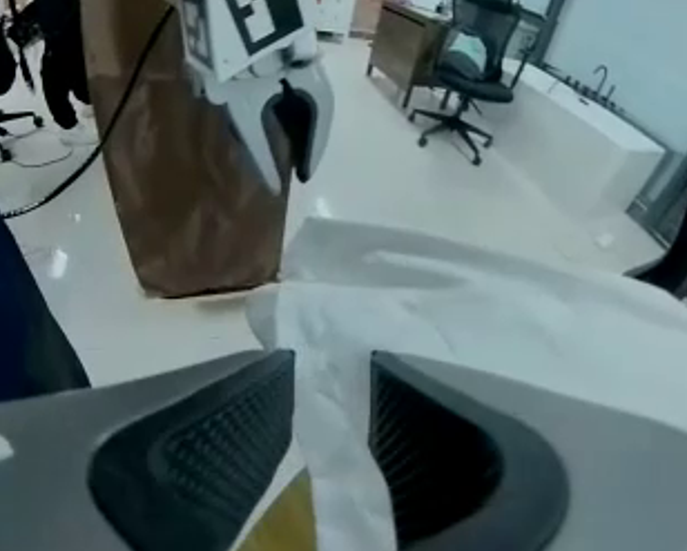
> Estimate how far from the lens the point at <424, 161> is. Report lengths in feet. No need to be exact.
7
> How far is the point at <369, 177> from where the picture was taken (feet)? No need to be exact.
6
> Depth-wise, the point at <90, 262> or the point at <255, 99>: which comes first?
point at <255, 99>
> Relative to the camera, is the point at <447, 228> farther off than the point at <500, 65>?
no
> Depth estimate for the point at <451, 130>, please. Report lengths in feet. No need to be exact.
8
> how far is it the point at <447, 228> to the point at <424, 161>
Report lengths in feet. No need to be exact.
2
